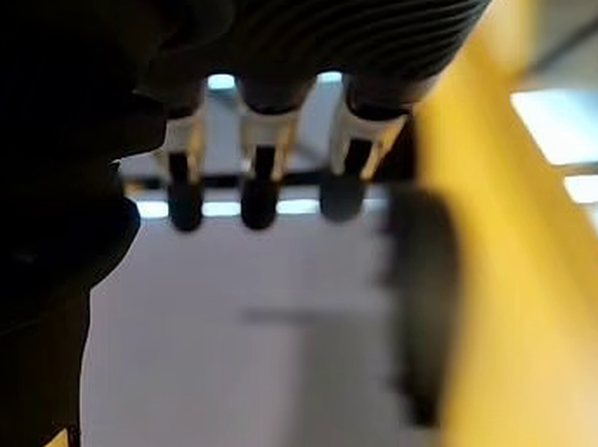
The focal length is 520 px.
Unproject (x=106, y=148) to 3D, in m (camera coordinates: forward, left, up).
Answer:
(0.059, 0.022, 0.009)

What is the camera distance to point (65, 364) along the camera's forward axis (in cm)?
6.9

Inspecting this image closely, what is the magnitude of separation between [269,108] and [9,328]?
0.102 metres

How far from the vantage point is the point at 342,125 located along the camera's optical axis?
0.536ft

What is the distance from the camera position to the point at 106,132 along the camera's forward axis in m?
0.058

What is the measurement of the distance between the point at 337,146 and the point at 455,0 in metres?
0.073

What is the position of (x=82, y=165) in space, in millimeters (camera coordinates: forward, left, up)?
(58, 25, 7)

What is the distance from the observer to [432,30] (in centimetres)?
10.4

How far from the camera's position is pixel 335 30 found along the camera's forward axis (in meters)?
0.101

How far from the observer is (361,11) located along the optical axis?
9.5cm

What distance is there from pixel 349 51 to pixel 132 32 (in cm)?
5.7

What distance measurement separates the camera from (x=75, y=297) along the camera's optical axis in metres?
0.063

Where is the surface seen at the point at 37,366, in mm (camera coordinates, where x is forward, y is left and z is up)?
(64, 35, -19)

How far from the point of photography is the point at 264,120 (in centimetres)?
15.1

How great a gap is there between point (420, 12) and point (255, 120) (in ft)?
0.207

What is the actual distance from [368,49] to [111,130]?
64 millimetres

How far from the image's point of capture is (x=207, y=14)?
6.9cm
